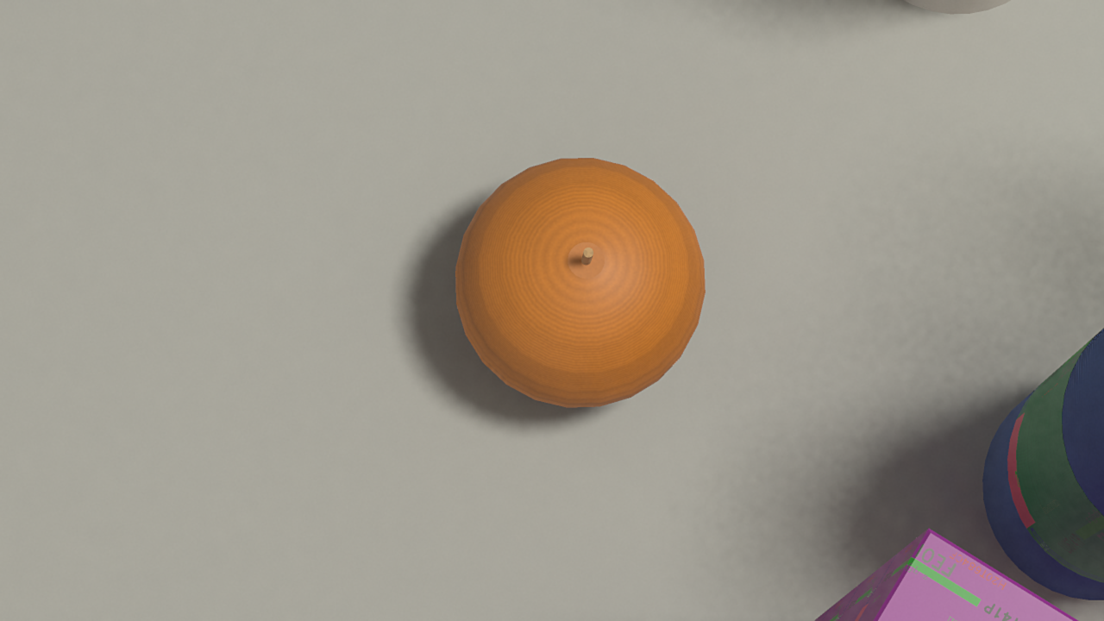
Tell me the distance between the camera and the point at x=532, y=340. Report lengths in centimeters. 90.9cm
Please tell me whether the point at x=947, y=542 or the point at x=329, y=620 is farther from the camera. the point at x=329, y=620
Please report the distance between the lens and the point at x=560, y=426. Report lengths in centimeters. 95.8cm
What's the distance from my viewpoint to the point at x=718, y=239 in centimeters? 96.9cm
